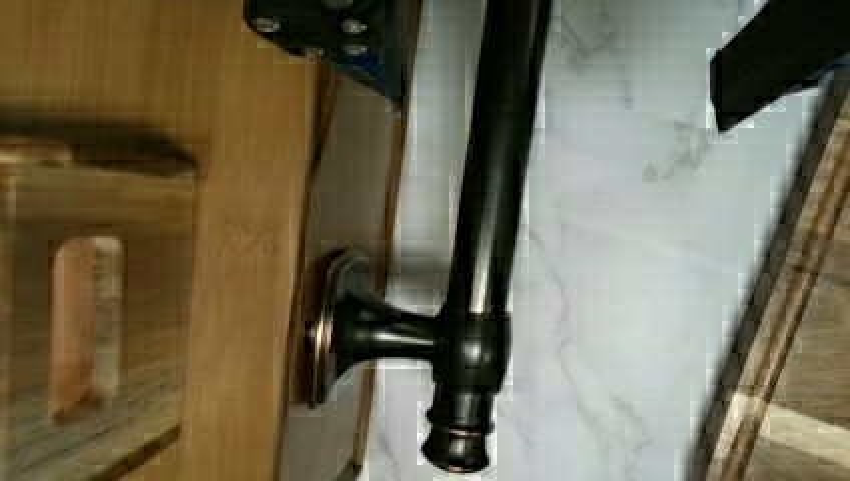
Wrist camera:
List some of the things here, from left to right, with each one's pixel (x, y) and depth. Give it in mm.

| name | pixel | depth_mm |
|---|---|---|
| wooden cutting board | [97, 257] | 138 |
| black metal bar handle | [468, 345] | 204 |
| wooden cutting board | [780, 409] | 256 |

